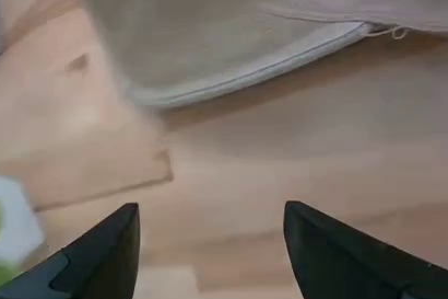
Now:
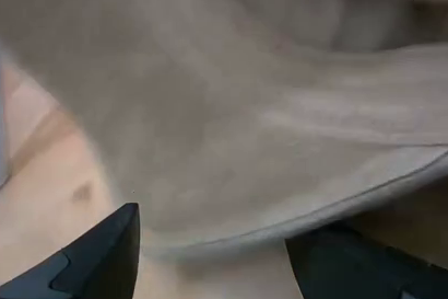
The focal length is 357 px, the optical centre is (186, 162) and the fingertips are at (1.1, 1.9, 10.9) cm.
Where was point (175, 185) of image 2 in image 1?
[165, 53]
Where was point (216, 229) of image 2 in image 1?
[196, 83]
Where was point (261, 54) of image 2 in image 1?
out of view
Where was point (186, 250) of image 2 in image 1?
[172, 97]
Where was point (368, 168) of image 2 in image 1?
[313, 35]
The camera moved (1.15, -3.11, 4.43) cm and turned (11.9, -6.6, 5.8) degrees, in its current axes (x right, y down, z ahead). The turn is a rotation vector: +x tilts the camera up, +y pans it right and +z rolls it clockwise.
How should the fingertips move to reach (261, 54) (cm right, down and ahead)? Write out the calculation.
Match in image 1: out of view, so can't triangulate
Depth ≈ 11.1 cm
Right of the camera = (x - centre x) × depth / focal length = (261 - 186) × 11.1 / 357 = 2.3 cm
Down from the camera = (y - centre y) × depth / focal length = (54 - 162) × 11.1 / 357 = -3.4 cm
From the fingertips = (right, down, depth) - fingertips = (2.3, -3.4, 11.1) - (1.1, 1.9, 10.9) = (1.2, -5.3, 0.2) cm
Between the fingers? no
